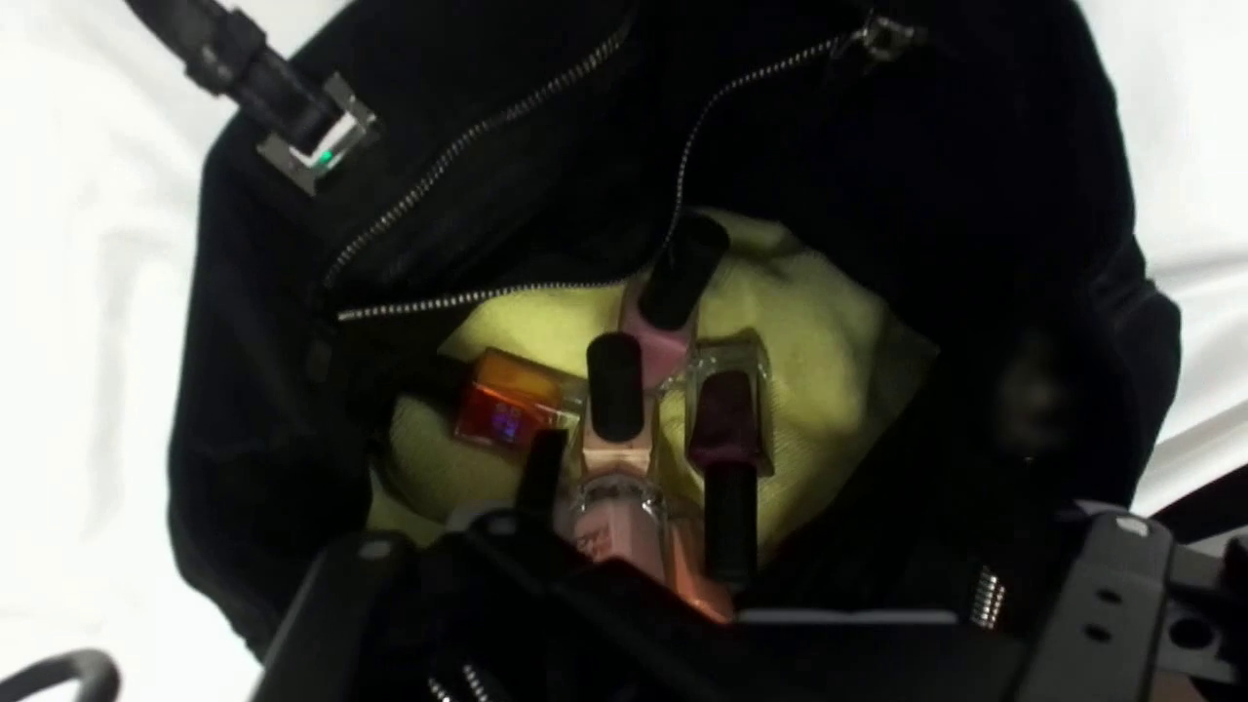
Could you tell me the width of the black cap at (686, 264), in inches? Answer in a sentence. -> The breadth of the black cap at (686, 264) is about 0.7 in.
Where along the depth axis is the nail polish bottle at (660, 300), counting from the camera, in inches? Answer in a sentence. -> In this image, the depth of the nail polish bottle at (660, 300) is roughly 9.0 in.
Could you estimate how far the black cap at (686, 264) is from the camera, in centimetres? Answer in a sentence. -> The camera is separated from the black cap at (686, 264) by 21.9 cm.
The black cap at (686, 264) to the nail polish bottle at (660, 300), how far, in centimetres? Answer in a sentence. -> distance from the black cap at (686, 264) to the nail polish bottle at (660, 300) is roughly 1.6 cm
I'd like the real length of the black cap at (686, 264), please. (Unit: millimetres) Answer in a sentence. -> Along its longest axis, the black cap at (686, 264) measures 39 mm.
